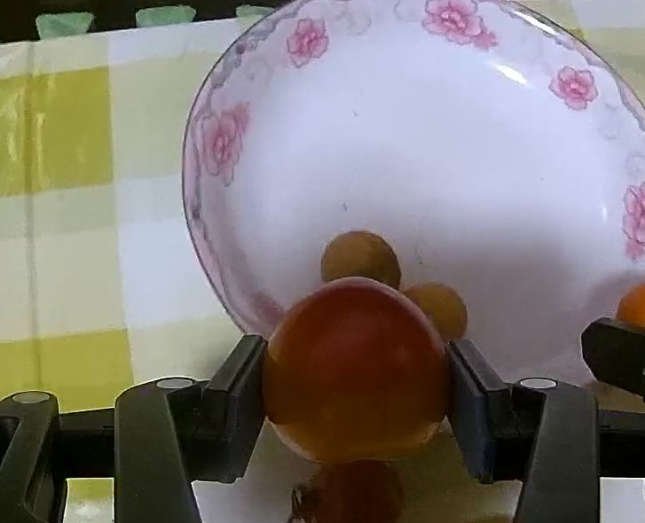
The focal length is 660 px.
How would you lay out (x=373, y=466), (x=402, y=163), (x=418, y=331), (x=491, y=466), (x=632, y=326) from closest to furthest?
1. (x=491, y=466)
2. (x=418, y=331)
3. (x=632, y=326)
4. (x=373, y=466)
5. (x=402, y=163)

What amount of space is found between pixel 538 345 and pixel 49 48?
230mm

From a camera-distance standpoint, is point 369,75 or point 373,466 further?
point 369,75

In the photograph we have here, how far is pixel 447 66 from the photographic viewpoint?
26.7 cm

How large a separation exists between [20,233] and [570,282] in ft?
0.67

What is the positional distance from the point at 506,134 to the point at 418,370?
0.16m

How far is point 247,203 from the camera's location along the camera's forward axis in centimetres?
22.7

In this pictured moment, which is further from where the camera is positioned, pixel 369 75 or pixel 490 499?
pixel 369 75

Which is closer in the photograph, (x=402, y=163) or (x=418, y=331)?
(x=418, y=331)

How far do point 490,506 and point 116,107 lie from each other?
0.20m

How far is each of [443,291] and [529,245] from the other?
0.178 ft

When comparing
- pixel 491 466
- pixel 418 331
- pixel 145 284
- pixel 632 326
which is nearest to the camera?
pixel 491 466

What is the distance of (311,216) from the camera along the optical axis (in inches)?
9.32

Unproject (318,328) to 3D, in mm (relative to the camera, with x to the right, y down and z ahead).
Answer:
(-1, 13, 132)

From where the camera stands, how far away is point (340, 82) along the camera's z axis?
0.843 feet

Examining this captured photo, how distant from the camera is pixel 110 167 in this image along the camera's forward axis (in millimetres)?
241

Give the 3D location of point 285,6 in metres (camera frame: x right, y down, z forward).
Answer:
(-0.015, -0.097, 0.240)

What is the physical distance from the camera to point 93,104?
25.1 cm

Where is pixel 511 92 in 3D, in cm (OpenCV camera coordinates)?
(7.9, -7.1, 26.5)

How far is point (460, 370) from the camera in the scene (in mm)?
128

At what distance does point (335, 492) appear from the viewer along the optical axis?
18.4cm

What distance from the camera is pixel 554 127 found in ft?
0.85

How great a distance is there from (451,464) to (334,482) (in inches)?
1.86
